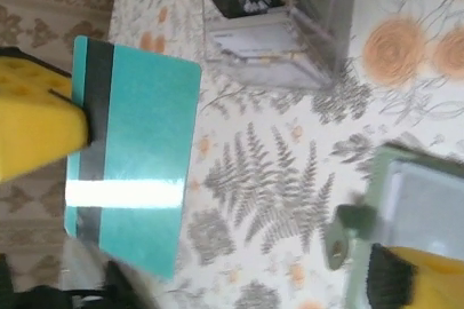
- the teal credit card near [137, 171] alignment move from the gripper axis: left 2 centimeters / down 2 centimeters
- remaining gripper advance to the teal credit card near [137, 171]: 7 centimeters
